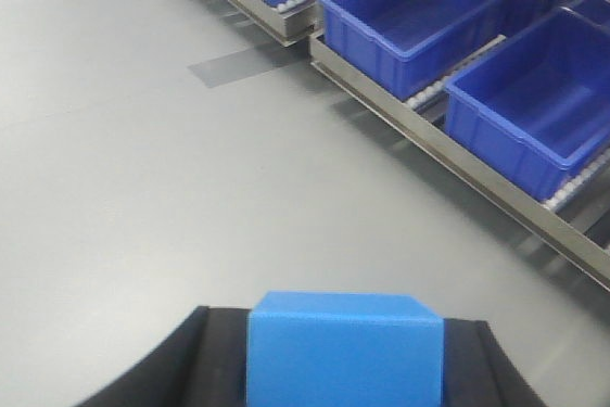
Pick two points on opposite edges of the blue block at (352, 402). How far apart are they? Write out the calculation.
True size ≈ 3.7 cm
Opposite edges: (247, 400), (439, 404)
Apparent size = √((439 − 247)² + (404 − 400)²) = 192 px
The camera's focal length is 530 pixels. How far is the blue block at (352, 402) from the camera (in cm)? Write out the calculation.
Depth = focal length × true size / apparent size = 530 × 3.7 / 192 = 10.2 cm
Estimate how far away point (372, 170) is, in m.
1.56
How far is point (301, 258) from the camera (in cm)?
138.6
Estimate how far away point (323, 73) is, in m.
1.73
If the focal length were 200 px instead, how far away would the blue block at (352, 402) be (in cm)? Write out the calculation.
Depth = focal length × true size / apparent size = 200 × 3.7 / 192 = 3.9 cm
